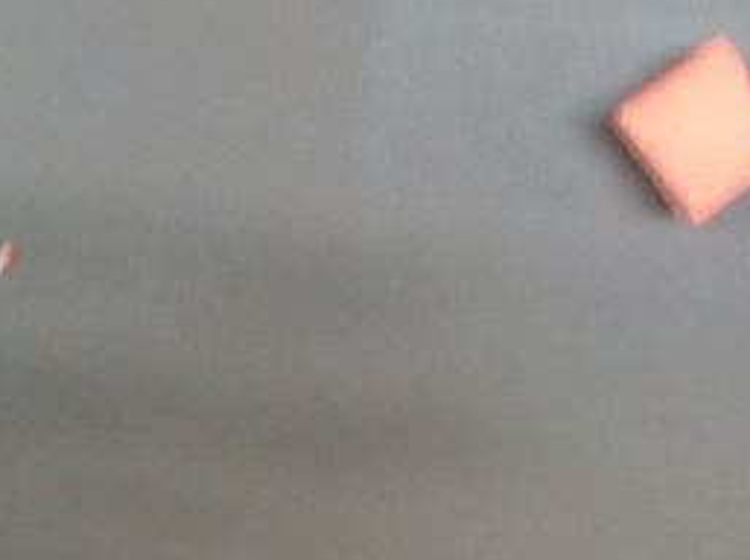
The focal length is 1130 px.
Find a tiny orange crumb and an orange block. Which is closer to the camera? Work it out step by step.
Tiny orange crumb: at (1, 255), depth: about 60.5 cm
Orange block: at (704, 126), depth: about 53.5 cm
Depths: 53.5 < 60.5
Answer: orange block
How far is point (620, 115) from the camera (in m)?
0.544
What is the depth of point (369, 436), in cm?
61.6
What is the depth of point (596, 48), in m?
0.581
